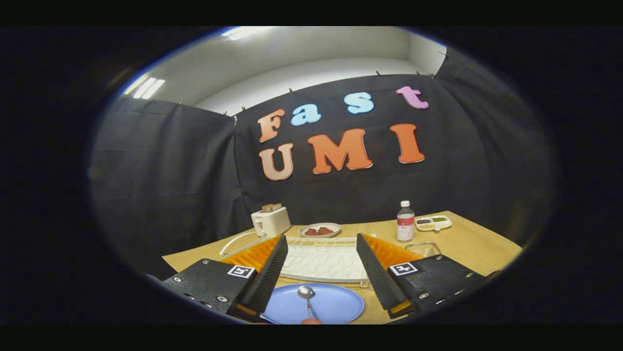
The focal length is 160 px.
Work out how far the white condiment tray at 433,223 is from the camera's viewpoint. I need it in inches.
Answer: 20.4 inches
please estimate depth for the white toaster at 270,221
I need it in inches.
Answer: 27.0 inches
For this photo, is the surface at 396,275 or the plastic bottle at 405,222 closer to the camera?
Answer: the surface at 396,275
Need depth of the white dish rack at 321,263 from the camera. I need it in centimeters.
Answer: 43.1 centimeters
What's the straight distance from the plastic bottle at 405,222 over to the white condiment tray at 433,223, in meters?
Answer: 0.215 meters
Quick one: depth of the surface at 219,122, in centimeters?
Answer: 102.3 centimeters
